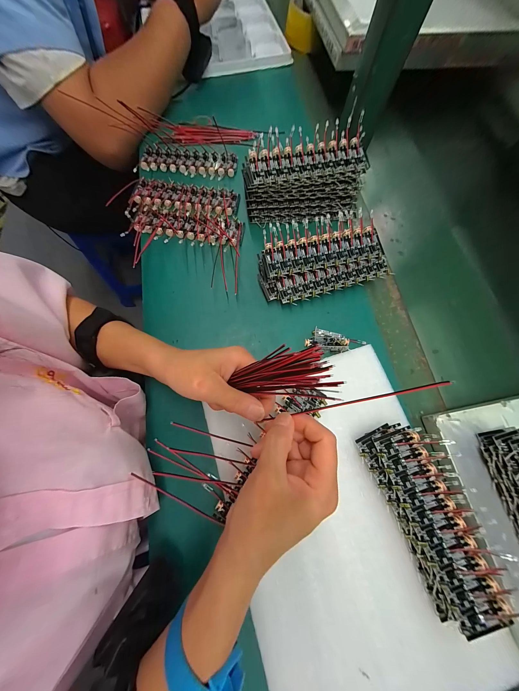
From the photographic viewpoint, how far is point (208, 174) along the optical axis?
35.9cm

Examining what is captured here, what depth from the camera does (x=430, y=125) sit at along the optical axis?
19.90 inches

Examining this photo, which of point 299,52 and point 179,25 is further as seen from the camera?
point 299,52

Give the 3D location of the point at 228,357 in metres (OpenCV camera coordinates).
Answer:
(-0.026, 0.010, 0.184)

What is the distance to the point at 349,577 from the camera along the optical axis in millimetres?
212

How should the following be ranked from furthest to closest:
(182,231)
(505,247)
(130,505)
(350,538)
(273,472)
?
(505,247) → (182,231) → (350,538) → (130,505) → (273,472)

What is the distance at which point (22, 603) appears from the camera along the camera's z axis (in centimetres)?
13.0

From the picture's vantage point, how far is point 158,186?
0.35 meters

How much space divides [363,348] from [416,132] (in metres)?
0.60

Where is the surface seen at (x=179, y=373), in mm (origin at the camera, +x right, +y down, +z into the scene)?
(-65, 23, 183)

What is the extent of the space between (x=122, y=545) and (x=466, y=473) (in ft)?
1.10

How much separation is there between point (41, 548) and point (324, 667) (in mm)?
251

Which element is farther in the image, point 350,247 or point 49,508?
point 350,247

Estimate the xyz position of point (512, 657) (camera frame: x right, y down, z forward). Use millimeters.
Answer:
(224, 276, 197)

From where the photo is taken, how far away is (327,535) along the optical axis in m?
0.22

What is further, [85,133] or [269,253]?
[85,133]

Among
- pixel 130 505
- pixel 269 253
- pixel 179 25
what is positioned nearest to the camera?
pixel 130 505

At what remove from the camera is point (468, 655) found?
0.19 meters

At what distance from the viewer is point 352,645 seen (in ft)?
0.65

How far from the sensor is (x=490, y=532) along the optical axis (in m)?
0.22

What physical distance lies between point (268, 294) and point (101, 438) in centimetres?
23.6

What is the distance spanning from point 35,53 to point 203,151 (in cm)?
21.8

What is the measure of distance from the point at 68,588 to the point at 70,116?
1.797 ft
